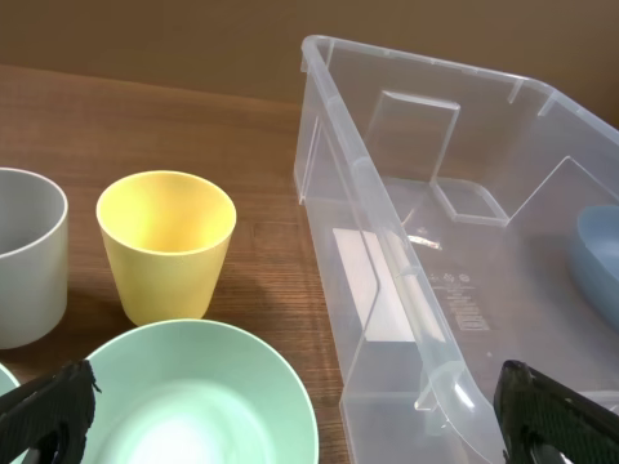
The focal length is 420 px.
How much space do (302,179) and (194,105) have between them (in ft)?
0.71

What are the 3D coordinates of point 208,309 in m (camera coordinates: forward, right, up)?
(0.293, -0.071, -0.055)

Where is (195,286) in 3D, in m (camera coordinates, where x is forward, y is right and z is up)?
(0.240, -0.066, -0.032)

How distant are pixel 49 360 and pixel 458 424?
228 mm

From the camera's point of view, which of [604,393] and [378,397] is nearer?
[378,397]

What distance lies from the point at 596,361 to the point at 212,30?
0.54m

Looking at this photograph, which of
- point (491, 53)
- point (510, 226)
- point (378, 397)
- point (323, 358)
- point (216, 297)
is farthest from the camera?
point (491, 53)

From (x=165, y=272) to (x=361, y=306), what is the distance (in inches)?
4.31

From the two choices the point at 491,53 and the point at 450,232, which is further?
the point at 491,53

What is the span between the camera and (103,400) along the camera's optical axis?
207 mm

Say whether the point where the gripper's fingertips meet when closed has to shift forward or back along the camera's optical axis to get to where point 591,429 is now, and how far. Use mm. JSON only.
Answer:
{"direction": "back", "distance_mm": 29}

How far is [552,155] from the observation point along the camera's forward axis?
1.414 feet

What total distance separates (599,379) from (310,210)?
0.872 ft

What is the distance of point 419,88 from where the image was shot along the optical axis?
1.422 ft

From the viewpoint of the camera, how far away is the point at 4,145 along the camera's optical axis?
383mm

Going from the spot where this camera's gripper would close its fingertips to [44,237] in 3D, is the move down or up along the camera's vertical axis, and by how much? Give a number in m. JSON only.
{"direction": "up", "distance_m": 0.031}

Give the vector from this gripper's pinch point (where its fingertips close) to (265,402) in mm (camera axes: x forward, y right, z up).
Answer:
(136, -21, -61)

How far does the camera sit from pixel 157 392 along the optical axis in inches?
9.21

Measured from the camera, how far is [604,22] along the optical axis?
600mm

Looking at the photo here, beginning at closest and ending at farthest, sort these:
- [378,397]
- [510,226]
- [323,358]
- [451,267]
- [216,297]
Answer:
[378,397] → [323,358] → [216,297] → [451,267] → [510,226]

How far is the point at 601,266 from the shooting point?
370mm

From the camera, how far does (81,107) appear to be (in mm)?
467

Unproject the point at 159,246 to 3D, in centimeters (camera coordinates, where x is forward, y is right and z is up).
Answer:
(28.9, -10.5, -1.0)

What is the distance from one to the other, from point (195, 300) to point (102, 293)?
0.08 m

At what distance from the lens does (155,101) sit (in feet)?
1.70

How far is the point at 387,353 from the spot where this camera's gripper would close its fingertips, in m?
0.11

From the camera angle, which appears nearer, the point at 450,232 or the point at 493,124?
the point at 450,232
